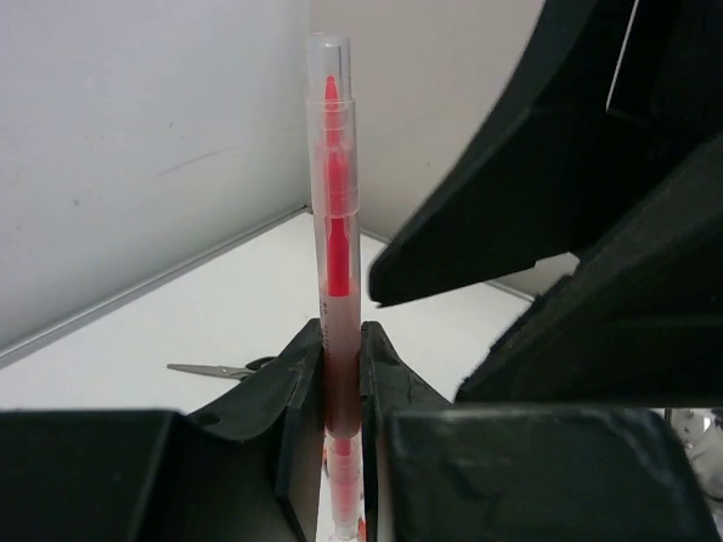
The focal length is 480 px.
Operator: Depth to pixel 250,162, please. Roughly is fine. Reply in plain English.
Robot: 89 cm from the camera.
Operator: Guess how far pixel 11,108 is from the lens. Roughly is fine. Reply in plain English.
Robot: I'd say 54 cm.
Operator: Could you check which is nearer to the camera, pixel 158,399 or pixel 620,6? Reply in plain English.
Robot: Pretty sure it's pixel 620,6.
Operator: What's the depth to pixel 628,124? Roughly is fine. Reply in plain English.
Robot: Somewhere near 13 cm.
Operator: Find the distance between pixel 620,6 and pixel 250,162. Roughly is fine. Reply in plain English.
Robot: About 83 cm.
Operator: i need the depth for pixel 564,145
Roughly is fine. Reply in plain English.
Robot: Estimated at 13 cm.
